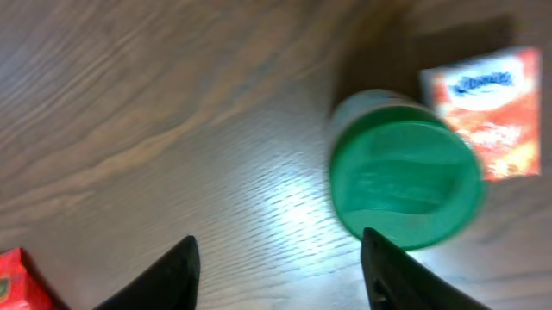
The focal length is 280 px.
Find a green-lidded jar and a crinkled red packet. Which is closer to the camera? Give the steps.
Green-lidded jar: at (409, 184), depth ≈ 11.5 cm
Crinkled red packet: at (481, 90), depth ≈ 15.8 cm
Compare the depths: 11.5 < 15.8
Closer to the camera: green-lidded jar
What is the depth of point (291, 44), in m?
0.188
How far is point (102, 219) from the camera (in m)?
0.276
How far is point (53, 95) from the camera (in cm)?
23.4
